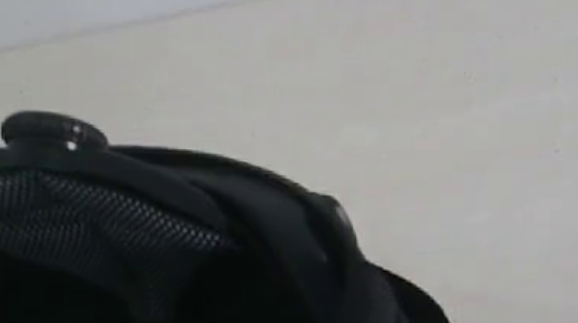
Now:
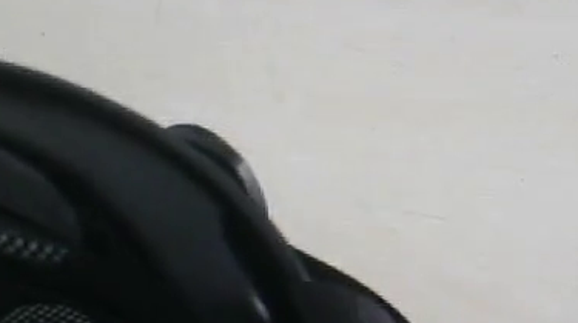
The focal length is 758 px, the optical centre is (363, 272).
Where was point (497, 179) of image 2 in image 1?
[488, 219]
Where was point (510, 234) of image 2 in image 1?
[509, 255]
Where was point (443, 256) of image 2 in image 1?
[460, 282]
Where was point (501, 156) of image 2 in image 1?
[488, 202]
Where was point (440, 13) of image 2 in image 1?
[417, 120]
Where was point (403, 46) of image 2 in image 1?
[395, 149]
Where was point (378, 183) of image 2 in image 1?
[398, 244]
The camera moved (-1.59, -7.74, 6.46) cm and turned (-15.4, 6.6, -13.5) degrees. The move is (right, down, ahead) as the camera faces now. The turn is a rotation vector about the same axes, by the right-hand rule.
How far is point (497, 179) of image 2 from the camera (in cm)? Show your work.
In image 1: (488, 219)
Lens distortion: small
With the camera's turn undone = (488, 219) rotated by (15.4, -6.6, 13.5) degrees = (438, 31)
Shift in y = 31 - 179 = -148 px
Pixels from centre = 31 - 272 = -241 px
Depth = (focal length * move down - pixels from centre * move ahead) / shift = (758 * (-7.74) - (-241) * 6.46) / (-148) = (-5866.92 - (-1556.86)) / (-148) = -4310.06 / (-148) = 29.1 cm
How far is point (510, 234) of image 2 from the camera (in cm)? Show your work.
In image 1: (509, 255)
Lens distortion: small
With the camera's turn undone = (509, 255) rotated by (15.4, -6.6, 13.5) degrees = (448, 74)
Shift in y = 74 - 234 = -160 px
Pixels from centre = 74 - 272 = -198 px
Depth = (focal length * move down - pixels from centre * move ahead) / shift = (758 * (-7.74) - (-198) * 6.46) / (-160) = (-5866.92 - (-1279.08)) / (-160) = -4587.84 / (-160) = 28.7 cm
